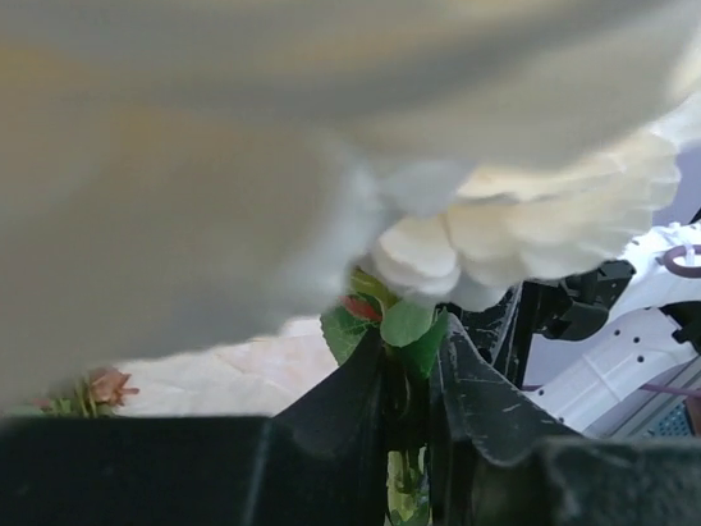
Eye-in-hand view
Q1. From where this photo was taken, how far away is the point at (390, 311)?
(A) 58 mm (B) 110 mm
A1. (B)

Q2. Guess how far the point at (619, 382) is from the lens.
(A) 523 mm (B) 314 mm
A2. (A)

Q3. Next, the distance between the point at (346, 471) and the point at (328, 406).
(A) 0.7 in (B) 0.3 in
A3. (A)

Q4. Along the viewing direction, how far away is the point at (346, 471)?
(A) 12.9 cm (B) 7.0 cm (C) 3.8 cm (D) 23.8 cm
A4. (B)

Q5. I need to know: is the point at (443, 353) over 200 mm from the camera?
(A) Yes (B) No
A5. (B)

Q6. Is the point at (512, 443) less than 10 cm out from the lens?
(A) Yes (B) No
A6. (A)

